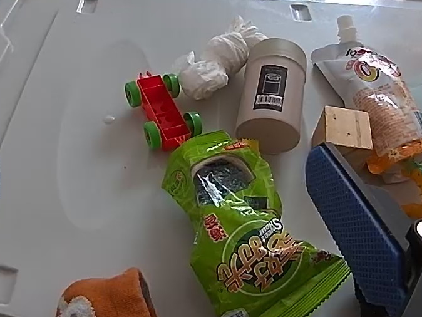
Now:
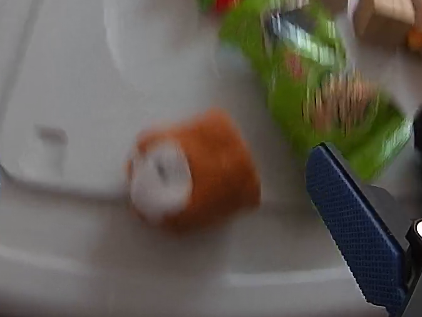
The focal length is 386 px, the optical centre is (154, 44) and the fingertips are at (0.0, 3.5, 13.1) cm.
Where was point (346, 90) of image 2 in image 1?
[265, 251]
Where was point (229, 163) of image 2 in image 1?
out of view
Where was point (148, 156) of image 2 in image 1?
[68, 306]
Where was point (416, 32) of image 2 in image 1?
[376, 157]
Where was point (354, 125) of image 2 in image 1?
[271, 281]
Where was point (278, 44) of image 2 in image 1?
[205, 200]
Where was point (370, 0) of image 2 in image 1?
[323, 133]
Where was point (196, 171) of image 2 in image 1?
out of view
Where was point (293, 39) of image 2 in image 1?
[222, 195]
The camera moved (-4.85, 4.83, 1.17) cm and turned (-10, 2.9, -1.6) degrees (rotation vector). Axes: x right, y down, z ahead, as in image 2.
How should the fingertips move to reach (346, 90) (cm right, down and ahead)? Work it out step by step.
In image 1: (265, 251)
Lens distortion: large, but it has little effect on this depth
With the camera's turn undone = (265, 251) rotated by (10, -2.9, 1.6) degrees = (232, 171)
Shift in x = 232 - 346 = -114 px
Pixels from centre = 232 - 154 = 78 px
Depth = (focal length * move right - pixels from centre * move ahead) / shift = (386 * (-4.85) - 78 * 1.17) / (-114) = (-1872.1 - 91.26) / (-114) = -1963.36 / (-114) = 17.2 cm
Right of the camera: about 9.4 cm
Down from the camera: about 2.3 cm
Offset = (right, down, depth) - fingertips = (9.4, 2.3, 17.2) - (0.0, 3.5, 13.1) = (9.4, -1.2, 4.1) cm
Is that point where the fingertips would close? no
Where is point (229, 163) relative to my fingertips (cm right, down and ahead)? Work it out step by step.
In image 1: out of view, so can't triangulate
Estimated depth: about 13.8 cm
Right of the camera: about 2.8 cm
Down from the camera: about 4.4 cm
Offset = (right, down, depth) - fingertips = (2.8, 4.4, 13.8) - (0.0, 3.5, 13.1) = (2.8, 0.9, 0.7) cm
Is that point where the fingertips would close? maybe
